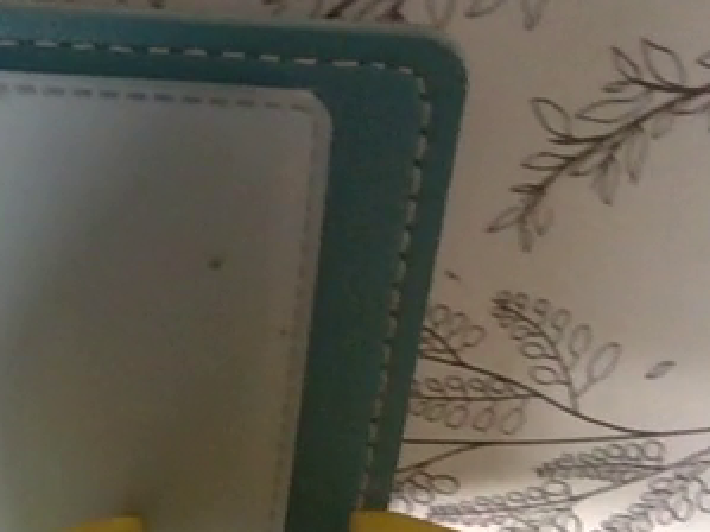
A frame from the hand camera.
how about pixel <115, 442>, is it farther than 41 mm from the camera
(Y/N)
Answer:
Y
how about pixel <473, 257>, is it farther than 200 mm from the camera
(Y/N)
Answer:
N
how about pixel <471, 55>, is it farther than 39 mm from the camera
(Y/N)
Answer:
Y
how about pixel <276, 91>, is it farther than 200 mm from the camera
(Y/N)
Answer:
N
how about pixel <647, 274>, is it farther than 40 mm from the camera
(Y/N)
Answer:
Y
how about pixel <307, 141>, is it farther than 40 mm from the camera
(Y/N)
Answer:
Y
